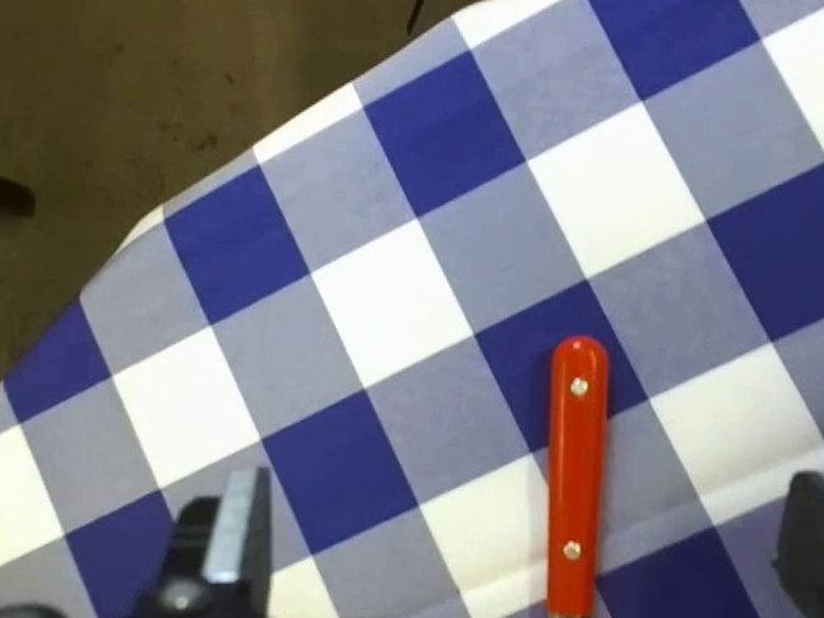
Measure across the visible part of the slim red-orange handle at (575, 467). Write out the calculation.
Actual span ≈ 8.7 cm
Edge pixels: (570, 616), (581, 337)
Span in the image = √((581 − 570)² + (616 − 337)²) = 279 px
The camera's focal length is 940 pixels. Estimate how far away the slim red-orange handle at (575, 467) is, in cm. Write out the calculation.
Distance from the camera = focal length × actual span ÷ span in the image = 940 × 8.7 ÷ 279 = 29.3 cm
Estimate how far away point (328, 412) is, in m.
0.322
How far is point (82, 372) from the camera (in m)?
0.342
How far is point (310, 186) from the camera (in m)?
0.326
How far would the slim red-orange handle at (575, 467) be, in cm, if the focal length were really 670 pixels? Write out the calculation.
Distance from the camera = focal length × actual span ÷ span in the image = 670 × 8.7 ÷ 279 = 20.9 cm
